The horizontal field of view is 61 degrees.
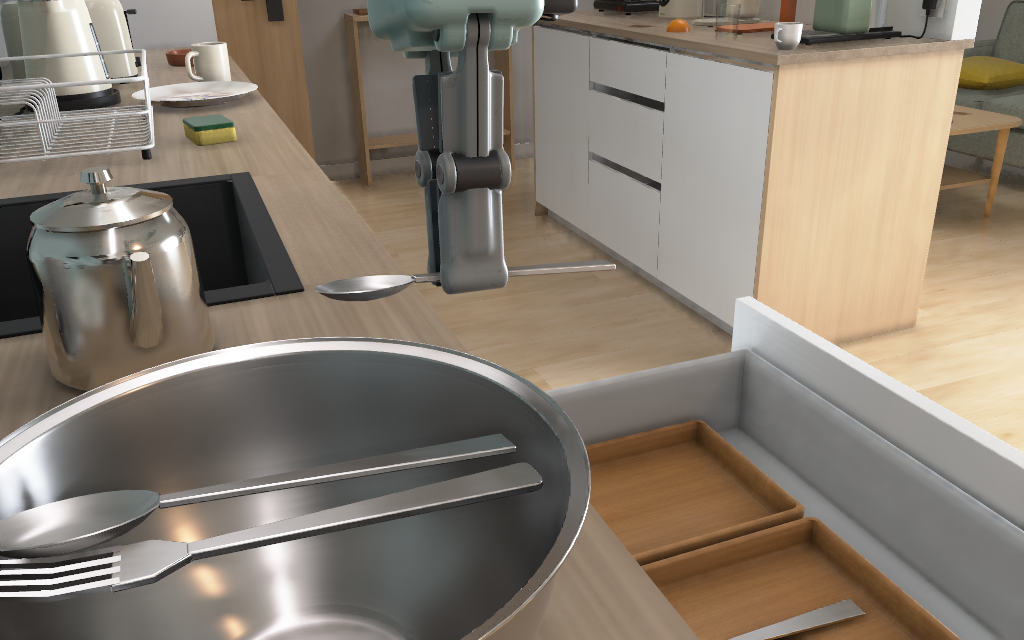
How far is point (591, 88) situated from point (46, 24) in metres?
2.073

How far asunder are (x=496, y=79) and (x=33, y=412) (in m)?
0.460

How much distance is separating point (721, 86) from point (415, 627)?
7.850 ft

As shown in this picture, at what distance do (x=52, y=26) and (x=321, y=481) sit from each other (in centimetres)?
170.7

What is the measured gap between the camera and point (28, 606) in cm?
31.3

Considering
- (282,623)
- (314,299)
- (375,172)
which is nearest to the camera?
(282,623)

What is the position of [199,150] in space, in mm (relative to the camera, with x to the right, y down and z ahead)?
(-495, -269, 1371)

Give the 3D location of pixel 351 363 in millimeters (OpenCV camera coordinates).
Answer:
(-73, 20, 395)

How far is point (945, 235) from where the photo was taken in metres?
3.657

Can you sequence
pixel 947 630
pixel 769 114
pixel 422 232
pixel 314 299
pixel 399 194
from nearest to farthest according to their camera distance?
pixel 947 630
pixel 314 299
pixel 769 114
pixel 422 232
pixel 399 194

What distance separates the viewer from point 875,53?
235.1cm

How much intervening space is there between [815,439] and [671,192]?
2171mm

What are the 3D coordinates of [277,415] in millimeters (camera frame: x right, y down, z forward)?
(-108, 44, 398)

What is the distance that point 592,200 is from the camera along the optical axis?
346.3 centimetres

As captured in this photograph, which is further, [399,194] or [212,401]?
[399,194]

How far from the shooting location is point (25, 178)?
4.039 feet

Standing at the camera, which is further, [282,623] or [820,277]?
[820,277]

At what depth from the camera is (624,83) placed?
3059mm

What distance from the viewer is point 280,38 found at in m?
3.340

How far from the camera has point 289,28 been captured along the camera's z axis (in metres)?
3.340

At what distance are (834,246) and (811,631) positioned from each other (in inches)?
83.37

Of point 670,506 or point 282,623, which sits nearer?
point 282,623

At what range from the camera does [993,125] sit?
3579mm
